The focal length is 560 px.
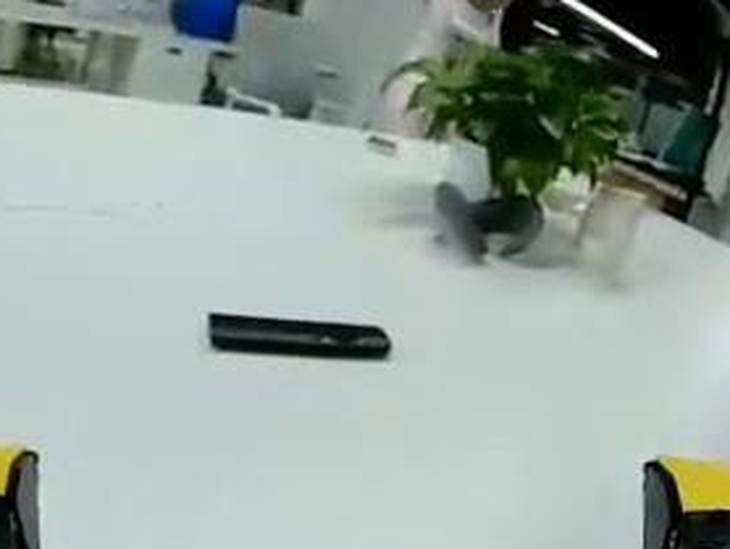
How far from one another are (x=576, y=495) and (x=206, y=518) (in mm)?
256

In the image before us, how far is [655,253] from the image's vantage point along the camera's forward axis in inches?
42.58

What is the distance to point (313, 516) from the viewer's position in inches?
11.84

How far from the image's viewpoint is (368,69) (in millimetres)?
2586

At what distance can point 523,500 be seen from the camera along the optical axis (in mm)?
354

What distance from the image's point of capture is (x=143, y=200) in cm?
61.3

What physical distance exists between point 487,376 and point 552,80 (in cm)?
48.8

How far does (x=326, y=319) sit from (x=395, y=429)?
5.71 inches

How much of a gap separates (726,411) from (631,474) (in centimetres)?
22.8

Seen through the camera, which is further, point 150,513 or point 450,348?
point 450,348

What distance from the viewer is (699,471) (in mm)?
96

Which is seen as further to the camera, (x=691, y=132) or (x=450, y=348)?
(x=691, y=132)

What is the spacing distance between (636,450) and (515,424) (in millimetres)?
119

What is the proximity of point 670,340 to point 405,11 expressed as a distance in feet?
7.086

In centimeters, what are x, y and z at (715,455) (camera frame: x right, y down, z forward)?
(33.5, 19.0, 44.2)

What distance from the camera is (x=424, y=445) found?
0.385 m

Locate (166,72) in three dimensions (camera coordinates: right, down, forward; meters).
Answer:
(-0.882, -0.871, 2.225)

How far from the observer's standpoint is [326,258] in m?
0.627

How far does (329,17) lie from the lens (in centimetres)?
279.4

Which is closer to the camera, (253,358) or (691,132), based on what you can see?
(253,358)

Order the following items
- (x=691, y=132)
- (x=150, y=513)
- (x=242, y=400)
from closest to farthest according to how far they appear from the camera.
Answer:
(x=150, y=513) < (x=242, y=400) < (x=691, y=132)

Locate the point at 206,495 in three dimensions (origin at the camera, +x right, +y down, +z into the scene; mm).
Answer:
(-87, 128, 290)

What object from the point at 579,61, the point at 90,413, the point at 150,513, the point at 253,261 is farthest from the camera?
the point at 579,61
